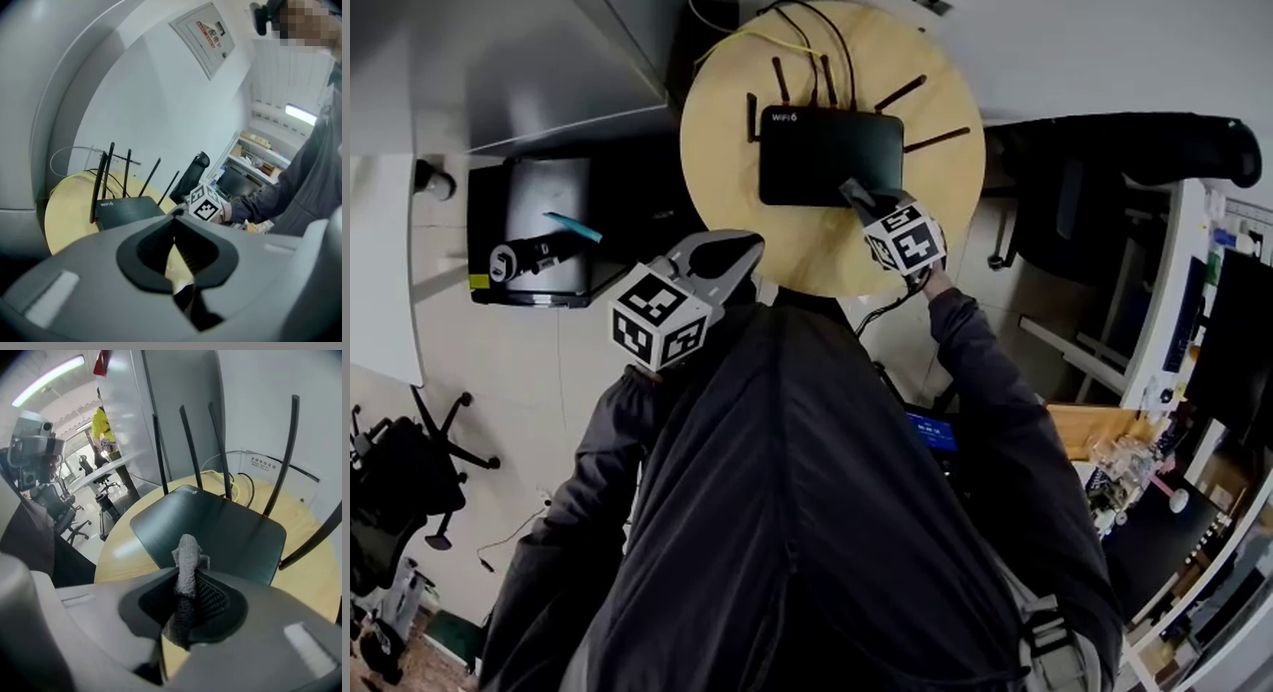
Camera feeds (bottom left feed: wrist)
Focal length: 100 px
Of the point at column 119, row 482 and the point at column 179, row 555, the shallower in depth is the point at column 179, row 555.
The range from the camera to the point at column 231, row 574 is 10 cm.
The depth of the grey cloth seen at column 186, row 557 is 10 cm.
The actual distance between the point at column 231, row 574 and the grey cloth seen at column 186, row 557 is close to 6 cm.
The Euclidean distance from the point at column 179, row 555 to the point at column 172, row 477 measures 42 cm.
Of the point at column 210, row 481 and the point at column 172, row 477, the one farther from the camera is the point at column 172, row 477.
